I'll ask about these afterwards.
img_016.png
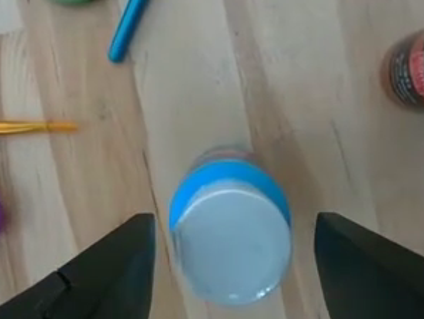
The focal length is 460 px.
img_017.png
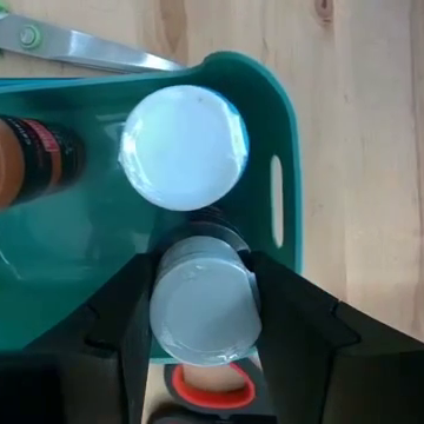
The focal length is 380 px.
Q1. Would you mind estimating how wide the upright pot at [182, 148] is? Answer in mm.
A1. approx. 27 mm

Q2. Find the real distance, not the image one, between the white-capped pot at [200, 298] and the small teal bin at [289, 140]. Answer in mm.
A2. approx. 63 mm

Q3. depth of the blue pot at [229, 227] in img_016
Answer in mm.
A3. approx. 103 mm

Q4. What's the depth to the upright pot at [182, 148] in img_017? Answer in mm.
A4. approx. 79 mm

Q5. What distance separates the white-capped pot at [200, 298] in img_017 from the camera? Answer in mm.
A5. approx. 87 mm

